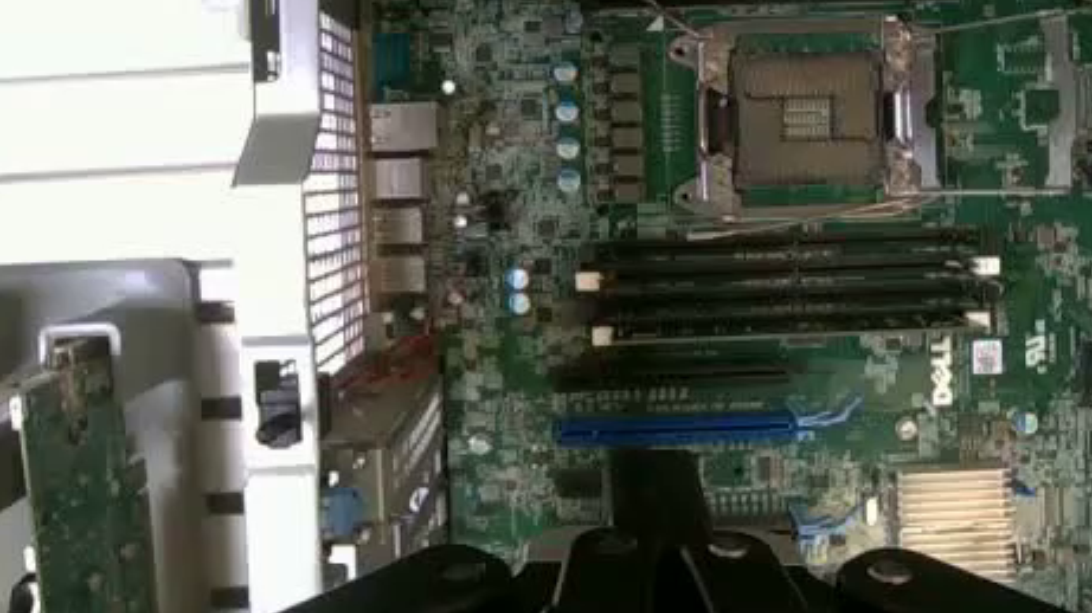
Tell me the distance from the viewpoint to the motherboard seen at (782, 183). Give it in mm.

353 mm

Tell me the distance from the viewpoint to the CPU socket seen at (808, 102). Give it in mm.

354 mm

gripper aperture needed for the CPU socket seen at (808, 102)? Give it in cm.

8 cm

